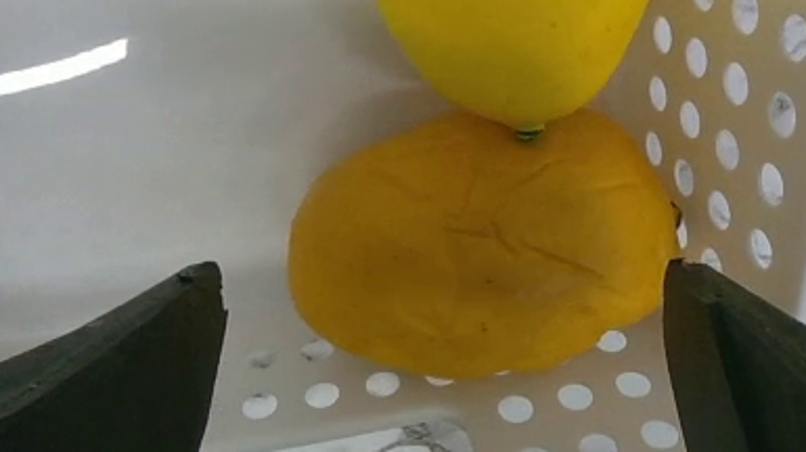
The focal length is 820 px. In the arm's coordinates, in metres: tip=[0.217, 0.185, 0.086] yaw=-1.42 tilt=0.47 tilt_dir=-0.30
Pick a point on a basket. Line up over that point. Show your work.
Basket: pixel (99, 40)
Going straight down, the gripper lands at: (429, 230)
Offset right in the image ≈ -0.065 m
Offset up in the image ≈ 0.032 m
Image right, in the arm's axes = (cos(yaw), sin(yaw)) = (cos(-1.42), sin(-1.42)) = (0.150, -0.989)
Image up, in the arm's axes = (-sin(yaw), cos(yaw)) = (0.989, 0.150)
Move = offset right × image right + offset up × image up = -0.065 × (0.150, -0.989) + 0.032 × (0.989, 0.150) = (0.022, 0.069) m
Goal = tip + move = (0.217, 0.185) + (0.022, 0.069) = (0.239, 0.254) m
Length of the move = √(0.022² + 0.069²) = 0.072 m
Lined up before moving (within 0.02 m)? 0.072 ≥ 0.02, so no
